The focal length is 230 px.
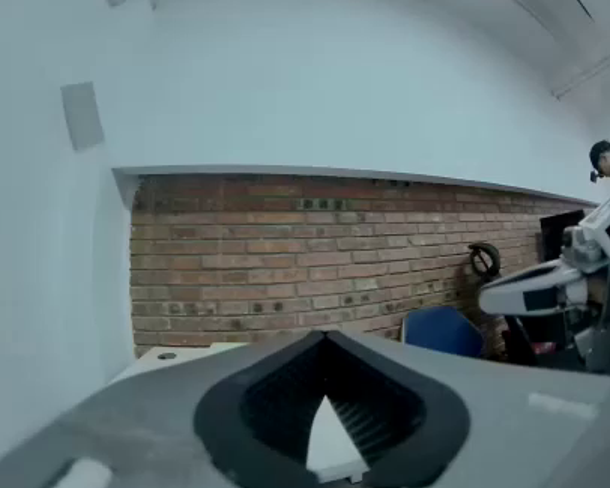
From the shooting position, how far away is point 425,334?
2.943ft

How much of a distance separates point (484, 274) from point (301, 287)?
83.6 cm

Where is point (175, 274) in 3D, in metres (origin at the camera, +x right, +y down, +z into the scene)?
(-0.488, 0.121, 0.803)

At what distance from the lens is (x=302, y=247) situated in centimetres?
90.0

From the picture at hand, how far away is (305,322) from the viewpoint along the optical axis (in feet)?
2.880

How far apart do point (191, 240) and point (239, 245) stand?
0.186m

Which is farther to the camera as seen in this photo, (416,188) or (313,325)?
(416,188)

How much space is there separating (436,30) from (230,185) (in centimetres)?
166.7

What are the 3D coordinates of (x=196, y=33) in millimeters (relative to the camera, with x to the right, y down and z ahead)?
(-498, -902, 701)

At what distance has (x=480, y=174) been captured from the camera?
0.945m

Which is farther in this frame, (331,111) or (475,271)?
(475,271)

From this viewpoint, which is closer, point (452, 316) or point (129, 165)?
point (129, 165)

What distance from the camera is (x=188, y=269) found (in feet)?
2.671

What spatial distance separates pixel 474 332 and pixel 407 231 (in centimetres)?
57.2

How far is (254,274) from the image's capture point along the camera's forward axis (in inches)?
33.79

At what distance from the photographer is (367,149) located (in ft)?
2.695

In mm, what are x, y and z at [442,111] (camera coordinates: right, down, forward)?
(699, -661, 919)

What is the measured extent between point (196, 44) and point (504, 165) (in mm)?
1713

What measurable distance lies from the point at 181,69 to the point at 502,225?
1.894 m

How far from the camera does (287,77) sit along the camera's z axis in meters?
0.771

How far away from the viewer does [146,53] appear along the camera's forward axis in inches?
25.85
